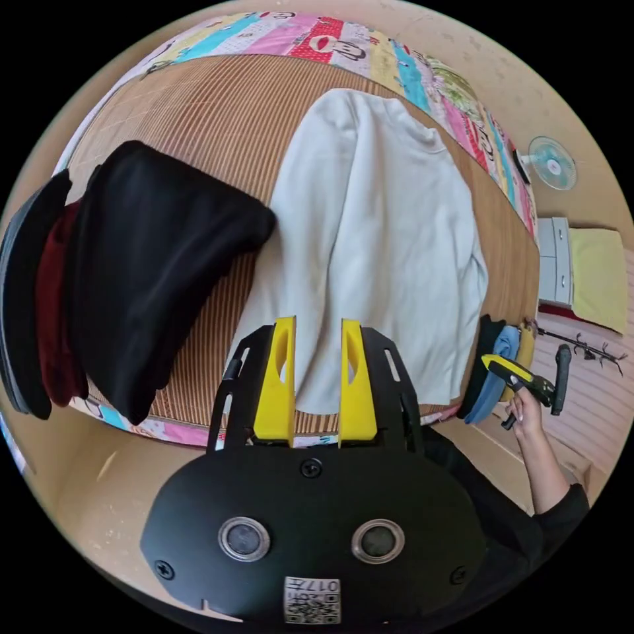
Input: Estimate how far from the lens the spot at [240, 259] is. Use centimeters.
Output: I'd say 26.8cm.
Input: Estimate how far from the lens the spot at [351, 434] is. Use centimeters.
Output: I'd say 6.2cm.
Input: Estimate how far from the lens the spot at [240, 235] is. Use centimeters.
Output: I'd say 20.4cm.
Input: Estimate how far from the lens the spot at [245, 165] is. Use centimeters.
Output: I'd say 23.8cm.
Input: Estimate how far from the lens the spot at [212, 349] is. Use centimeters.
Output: I'd say 29.9cm.
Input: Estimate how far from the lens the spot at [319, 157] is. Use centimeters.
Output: I'd say 23.7cm.
